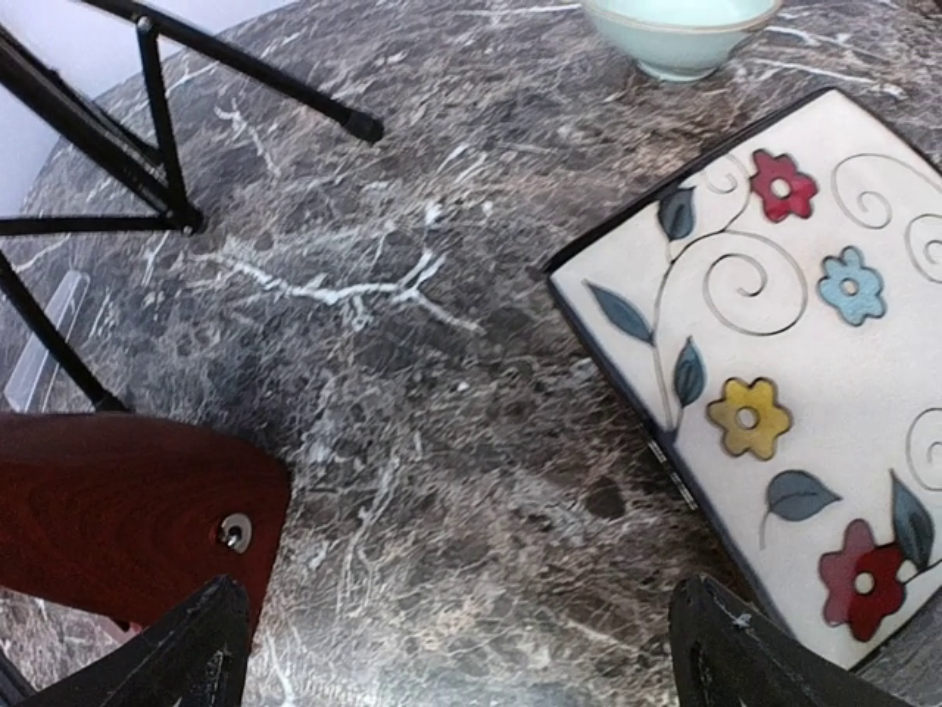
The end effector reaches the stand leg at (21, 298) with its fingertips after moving 24.6 cm left, 2.6 cm up and 13.9 cm forward.
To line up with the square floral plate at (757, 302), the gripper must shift right.
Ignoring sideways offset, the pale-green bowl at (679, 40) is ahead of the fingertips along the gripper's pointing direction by 17.8 cm.
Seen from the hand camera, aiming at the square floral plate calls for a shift up.
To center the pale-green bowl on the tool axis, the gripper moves 10.5 cm right and 14.0 cm up.
